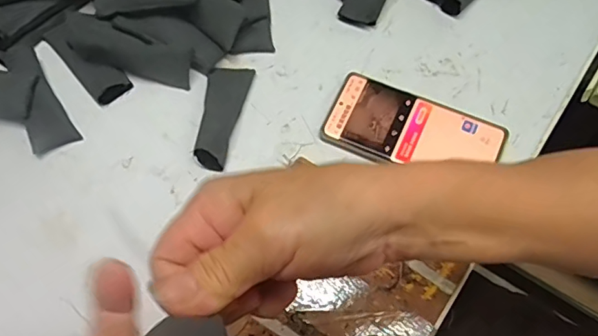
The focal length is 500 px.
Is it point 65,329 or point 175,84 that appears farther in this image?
point 175,84

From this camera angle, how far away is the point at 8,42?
0.514m

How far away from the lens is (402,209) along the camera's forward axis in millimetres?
206

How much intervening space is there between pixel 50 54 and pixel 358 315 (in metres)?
0.398

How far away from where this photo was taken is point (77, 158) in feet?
1.576

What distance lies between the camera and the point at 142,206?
1.506 feet

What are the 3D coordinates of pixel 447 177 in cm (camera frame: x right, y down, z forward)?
(6.6, 0.5, 21.6)

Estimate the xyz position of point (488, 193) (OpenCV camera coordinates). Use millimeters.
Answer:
(88, 12, 223)

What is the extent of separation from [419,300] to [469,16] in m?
0.299

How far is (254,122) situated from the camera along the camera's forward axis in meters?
0.485

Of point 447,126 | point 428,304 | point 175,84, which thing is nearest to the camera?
point 428,304

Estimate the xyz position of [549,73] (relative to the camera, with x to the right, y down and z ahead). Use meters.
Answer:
(0.250, -0.093, 0.482)

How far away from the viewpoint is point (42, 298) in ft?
1.414

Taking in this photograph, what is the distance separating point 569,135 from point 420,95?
0.179 meters

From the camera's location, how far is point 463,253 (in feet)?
0.773

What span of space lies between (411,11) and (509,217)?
0.349 metres

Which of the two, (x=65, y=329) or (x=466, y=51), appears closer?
(x=65, y=329)

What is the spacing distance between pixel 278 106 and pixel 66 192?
20.7 cm

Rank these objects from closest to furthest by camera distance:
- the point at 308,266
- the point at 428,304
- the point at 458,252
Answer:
1. the point at 308,266
2. the point at 458,252
3. the point at 428,304

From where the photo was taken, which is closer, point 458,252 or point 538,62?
point 458,252

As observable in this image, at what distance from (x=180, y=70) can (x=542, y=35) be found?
0.358 meters

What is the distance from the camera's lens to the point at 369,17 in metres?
0.515

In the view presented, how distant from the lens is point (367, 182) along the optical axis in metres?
0.202
